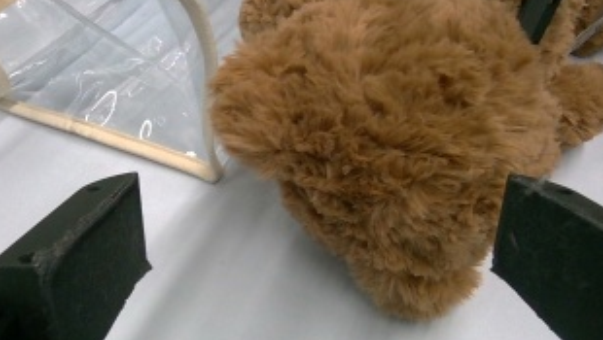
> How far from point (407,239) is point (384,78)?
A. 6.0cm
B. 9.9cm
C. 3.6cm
A.
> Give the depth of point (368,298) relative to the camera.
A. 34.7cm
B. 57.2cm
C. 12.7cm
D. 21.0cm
D.
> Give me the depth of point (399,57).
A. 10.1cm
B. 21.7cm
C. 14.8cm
C.
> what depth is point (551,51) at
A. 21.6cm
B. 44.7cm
A.
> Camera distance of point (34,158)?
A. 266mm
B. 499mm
A.
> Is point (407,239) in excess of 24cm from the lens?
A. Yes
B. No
B.
